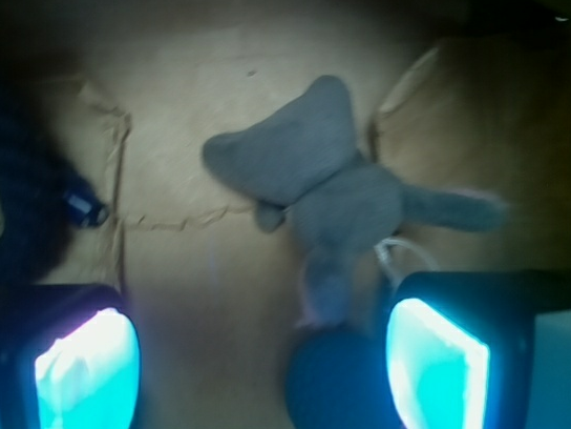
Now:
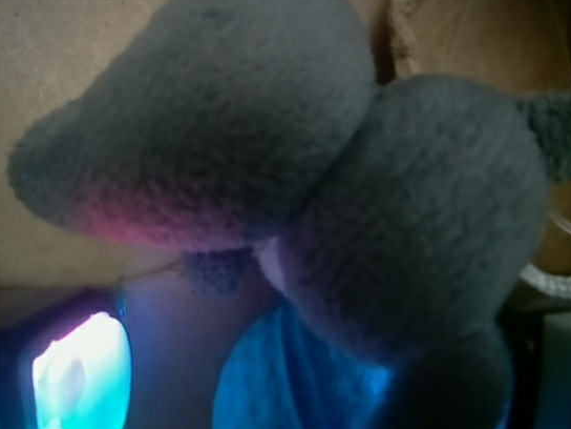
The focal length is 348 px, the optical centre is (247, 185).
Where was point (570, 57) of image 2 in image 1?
[493, 149]
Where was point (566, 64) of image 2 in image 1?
[489, 153]
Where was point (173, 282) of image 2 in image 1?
[248, 212]
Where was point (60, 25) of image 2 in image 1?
[227, 86]
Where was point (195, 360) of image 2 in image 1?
[248, 252]
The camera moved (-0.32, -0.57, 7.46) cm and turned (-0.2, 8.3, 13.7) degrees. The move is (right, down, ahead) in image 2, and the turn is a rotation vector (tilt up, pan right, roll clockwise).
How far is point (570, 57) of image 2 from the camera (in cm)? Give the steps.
Match in image 1: (493, 149)
Lens distortion: too large to triangulate
Depth ≈ 7.4 cm
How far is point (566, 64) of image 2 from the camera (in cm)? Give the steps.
Match in image 1: (489, 153)
Lens distortion: too large to triangulate
Depth ≈ 7.4 cm
